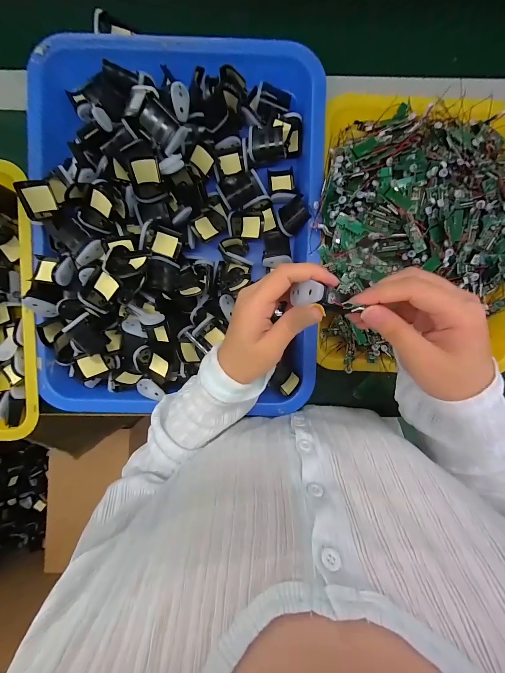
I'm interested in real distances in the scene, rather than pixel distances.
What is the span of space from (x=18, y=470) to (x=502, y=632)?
103.8 centimetres

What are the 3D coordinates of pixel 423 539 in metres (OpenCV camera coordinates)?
(0.109, 0.128, 0.175)

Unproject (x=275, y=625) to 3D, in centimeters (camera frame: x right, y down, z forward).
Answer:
(1.2, 14.5, 14.3)

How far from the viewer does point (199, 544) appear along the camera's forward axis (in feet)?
0.613

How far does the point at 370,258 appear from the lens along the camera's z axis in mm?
318

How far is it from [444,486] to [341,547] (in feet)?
0.320

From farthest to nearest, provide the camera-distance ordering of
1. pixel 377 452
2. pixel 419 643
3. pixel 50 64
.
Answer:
1. pixel 50 64
2. pixel 377 452
3. pixel 419 643

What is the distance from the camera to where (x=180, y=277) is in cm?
34.1

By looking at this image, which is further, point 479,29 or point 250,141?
point 479,29

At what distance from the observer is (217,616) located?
0.153 metres

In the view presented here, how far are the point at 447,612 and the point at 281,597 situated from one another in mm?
88

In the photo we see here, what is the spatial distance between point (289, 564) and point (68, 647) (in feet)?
0.435

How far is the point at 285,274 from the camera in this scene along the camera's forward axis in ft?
0.630

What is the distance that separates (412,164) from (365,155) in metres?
0.052

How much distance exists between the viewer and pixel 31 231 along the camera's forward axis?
32.1 centimetres

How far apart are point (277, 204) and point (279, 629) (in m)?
0.367

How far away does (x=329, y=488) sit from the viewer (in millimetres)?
204

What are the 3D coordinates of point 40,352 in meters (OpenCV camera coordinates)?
(-0.251, 0.018, 0.335)

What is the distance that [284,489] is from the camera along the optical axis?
209 millimetres

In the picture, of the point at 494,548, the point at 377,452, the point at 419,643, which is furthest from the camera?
the point at 377,452

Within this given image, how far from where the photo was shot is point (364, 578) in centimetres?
16.0

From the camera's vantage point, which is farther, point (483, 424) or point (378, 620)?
point (483, 424)

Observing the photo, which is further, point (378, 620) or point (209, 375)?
point (209, 375)
